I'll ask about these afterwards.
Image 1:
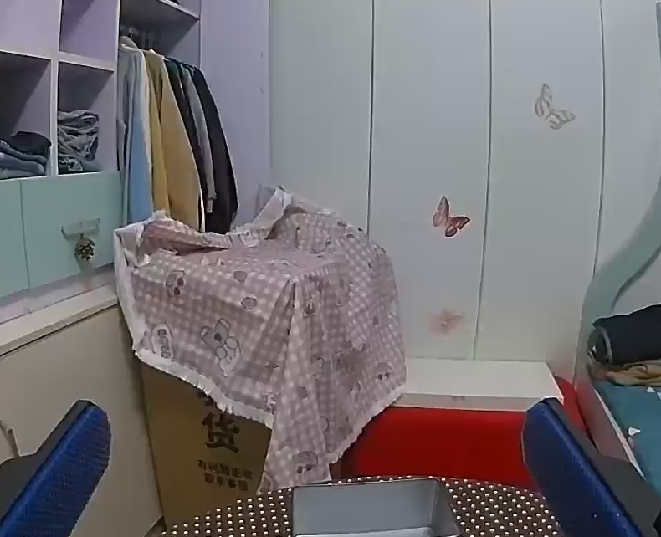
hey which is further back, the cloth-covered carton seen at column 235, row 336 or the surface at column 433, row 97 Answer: surface at column 433, row 97
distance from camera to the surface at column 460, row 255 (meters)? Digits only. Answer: 1.73
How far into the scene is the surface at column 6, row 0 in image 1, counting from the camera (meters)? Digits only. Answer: 1.01
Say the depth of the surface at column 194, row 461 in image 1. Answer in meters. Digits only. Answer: 1.25
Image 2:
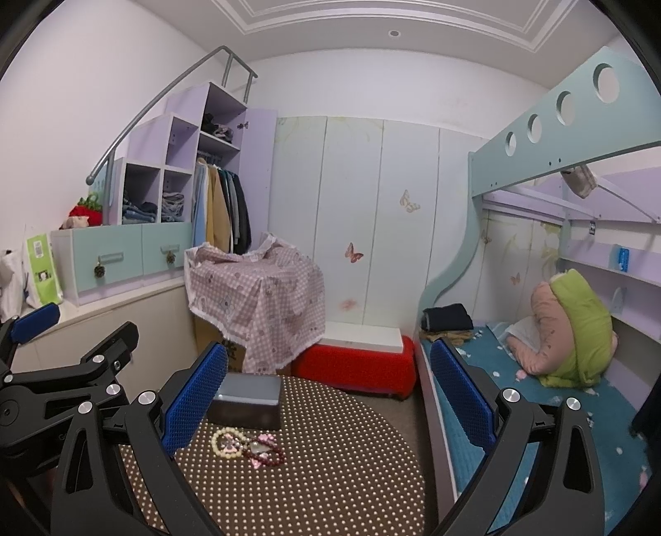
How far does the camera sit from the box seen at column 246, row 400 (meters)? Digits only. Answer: 0.39
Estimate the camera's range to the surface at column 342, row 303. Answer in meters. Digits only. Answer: 1.81
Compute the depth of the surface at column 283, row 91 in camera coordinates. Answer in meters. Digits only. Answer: 1.65
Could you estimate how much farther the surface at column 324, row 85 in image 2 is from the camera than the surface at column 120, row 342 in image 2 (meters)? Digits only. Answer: 1.47
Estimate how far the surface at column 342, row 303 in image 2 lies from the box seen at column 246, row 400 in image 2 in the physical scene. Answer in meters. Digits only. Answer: 1.44
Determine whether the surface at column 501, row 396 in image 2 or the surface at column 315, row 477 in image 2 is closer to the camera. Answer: surface at column 501, row 396 in image 2
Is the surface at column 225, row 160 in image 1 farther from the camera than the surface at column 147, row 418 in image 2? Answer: Yes
